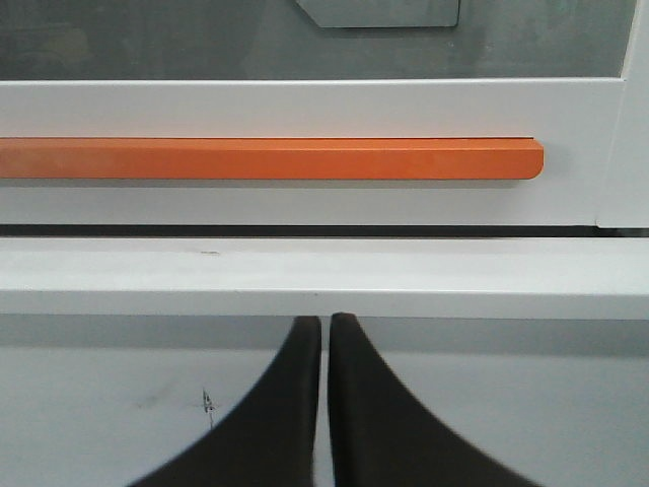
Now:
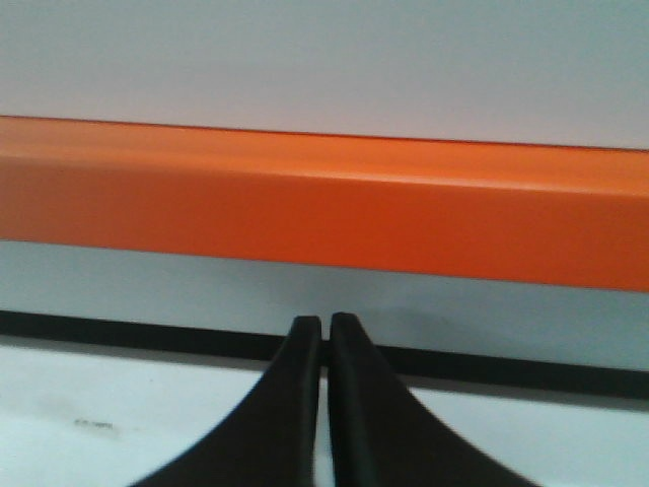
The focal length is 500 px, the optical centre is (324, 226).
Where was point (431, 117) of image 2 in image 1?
[307, 126]
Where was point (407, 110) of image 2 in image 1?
[298, 124]
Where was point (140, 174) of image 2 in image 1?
[204, 149]
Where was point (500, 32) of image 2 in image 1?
[326, 97]
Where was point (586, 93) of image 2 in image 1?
[357, 116]
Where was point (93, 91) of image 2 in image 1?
[179, 121]
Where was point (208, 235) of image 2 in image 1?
[229, 171]
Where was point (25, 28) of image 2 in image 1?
[154, 98]
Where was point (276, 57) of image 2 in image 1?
[250, 106]
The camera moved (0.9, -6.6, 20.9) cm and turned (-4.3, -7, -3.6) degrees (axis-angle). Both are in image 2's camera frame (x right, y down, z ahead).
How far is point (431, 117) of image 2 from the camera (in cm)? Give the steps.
In image 1: (307, 126)
Lens distortion: small
Without the rotation = (307, 126) rotated by (4.3, 7, 3.6) degrees = (376, 87)
Parallax in x = 376 - 431 = -55 px
Pixels from centre = 376 - 324 = 52 px
Depth = (focal length * move right - pixels from centre * move ahead) / parallax = (500 * 0.9 - 52 * 20.9) / (-55) = (450 - 1086.8) / (-55) = -636.8 / (-55) = 11.6 cm
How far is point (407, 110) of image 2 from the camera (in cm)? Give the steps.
In image 1: (298, 124)
Lens distortion: small
Without the rotation = (298, 124) rotated by (4.3, 7, 3.6) degrees = (367, 84)
Parallax in x = 367 - 407 = -40 px
Pixels from centre = 367 - 324 = 43 px
Depth = (focal length * move right - pixels from centre * move ahead) / parallax = (500 * 0.9 - 43 * 20.9) / (-40) = (450 - 898.7) / (-40) = -448.7 / (-40) = 11.2 cm
